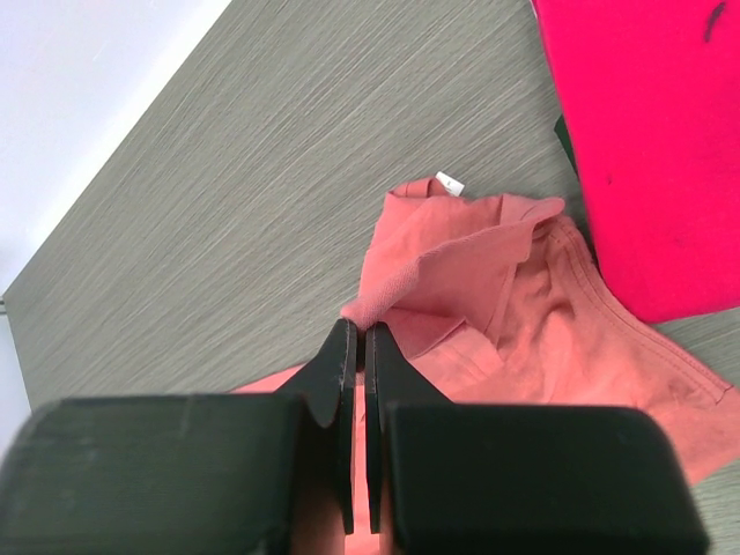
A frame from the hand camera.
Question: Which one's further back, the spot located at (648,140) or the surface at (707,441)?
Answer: surface at (707,441)

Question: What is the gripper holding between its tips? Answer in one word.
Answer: Fabric

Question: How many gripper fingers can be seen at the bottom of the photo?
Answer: There are two gripper fingers.

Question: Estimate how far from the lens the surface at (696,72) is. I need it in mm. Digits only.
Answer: 213

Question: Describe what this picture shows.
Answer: A dark gripper pinches a crumpled salmon-pink piece of fabric on a grey wood-grain surface, with a flat bright pinkish-red object at the upper right.

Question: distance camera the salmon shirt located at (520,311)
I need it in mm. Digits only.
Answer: 300

